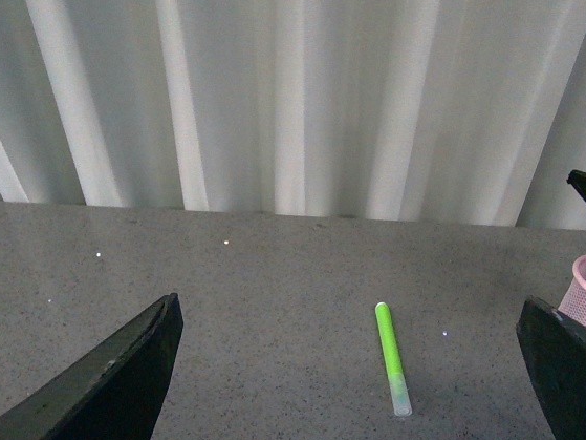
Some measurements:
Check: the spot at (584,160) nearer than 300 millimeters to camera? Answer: No.
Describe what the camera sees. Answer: A dark, speckled grey surface stretches out in front of a pale, pleated curtain. A bright green stick with a paler end lies on the surface, and part of a pink container shows at the right edge. Two black gripper fingers reach in from the lower left and right.
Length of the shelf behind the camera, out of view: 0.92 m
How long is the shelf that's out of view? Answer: The shelf is 0.92 m long.
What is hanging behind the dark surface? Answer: A pale curtain
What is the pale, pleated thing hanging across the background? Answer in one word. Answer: Curtain
